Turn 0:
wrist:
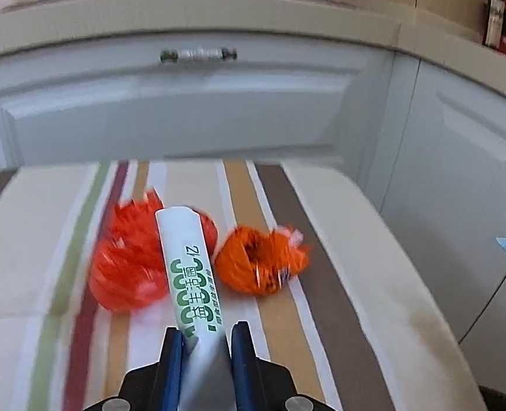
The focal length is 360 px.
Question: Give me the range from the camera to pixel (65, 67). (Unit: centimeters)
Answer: 44.6

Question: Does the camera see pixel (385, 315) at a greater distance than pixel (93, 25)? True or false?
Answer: False

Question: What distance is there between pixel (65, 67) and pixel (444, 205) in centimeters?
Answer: 68.6

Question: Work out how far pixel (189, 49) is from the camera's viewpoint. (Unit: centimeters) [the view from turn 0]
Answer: 51.0

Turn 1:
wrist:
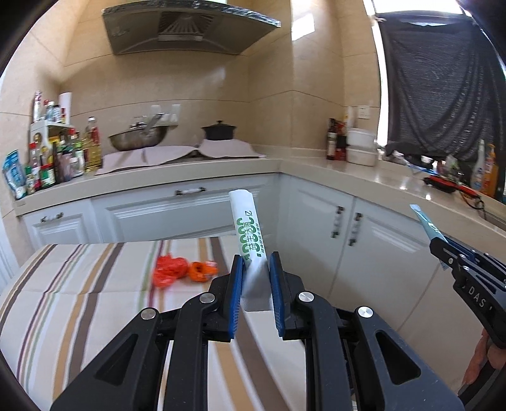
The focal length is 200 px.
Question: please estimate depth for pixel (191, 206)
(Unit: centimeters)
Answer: 72.0

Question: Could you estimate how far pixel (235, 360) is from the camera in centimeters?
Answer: 20.5

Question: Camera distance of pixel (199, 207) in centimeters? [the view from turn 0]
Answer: 29.6

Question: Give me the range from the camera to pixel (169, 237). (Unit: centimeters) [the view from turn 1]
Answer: 71.4

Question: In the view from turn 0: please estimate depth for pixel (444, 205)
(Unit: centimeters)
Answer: 62.1

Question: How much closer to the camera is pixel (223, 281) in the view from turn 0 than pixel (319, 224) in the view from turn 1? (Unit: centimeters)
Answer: 52.1

